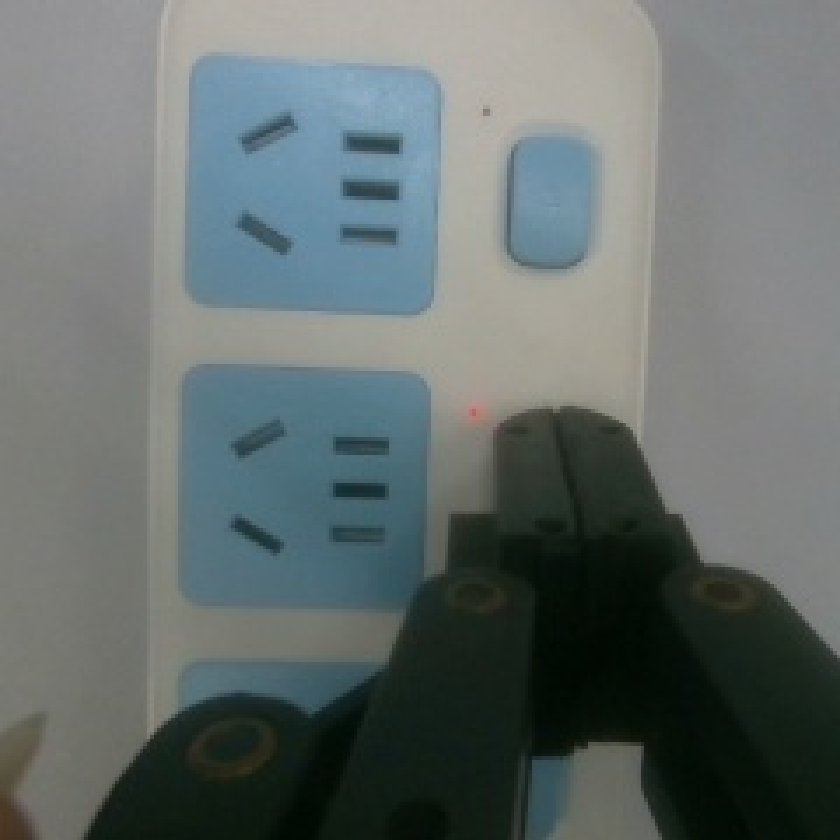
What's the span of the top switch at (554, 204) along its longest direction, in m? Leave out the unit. 0.02
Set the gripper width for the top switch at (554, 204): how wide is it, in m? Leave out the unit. 0.01
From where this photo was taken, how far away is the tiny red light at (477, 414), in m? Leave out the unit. 0.11
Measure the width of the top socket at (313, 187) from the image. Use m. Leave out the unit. 0.03
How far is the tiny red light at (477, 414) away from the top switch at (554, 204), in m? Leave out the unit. 0.03
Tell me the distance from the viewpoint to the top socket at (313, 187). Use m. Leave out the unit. 0.10
